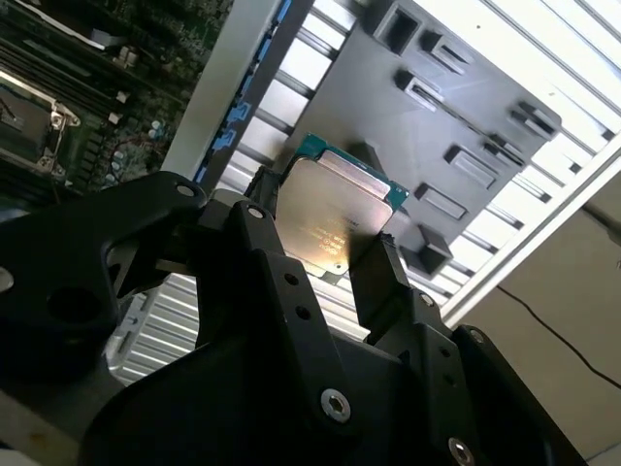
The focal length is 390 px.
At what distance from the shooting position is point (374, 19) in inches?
11.94

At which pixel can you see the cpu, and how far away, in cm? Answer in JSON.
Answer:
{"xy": [335, 218], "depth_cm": 14.3}

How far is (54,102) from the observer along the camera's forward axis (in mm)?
330

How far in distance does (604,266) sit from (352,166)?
68.43 inches

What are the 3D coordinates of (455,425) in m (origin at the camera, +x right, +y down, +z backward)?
(0.028, 0.037, -0.072)

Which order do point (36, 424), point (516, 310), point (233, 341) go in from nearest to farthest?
point (36, 424), point (233, 341), point (516, 310)

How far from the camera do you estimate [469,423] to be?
75 millimetres

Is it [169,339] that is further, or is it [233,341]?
[169,339]

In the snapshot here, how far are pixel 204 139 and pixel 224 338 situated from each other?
5.73 inches

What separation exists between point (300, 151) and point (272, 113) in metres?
0.248

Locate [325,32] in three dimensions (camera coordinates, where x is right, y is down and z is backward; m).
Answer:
(0.014, -0.172, -0.328)

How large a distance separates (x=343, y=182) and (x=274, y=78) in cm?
24.8

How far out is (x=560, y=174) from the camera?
402mm

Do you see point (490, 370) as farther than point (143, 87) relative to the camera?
No

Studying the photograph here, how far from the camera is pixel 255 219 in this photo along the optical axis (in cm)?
10.6

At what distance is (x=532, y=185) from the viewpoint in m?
0.408

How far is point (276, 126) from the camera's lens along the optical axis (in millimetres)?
370

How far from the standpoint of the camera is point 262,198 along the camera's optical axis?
126mm
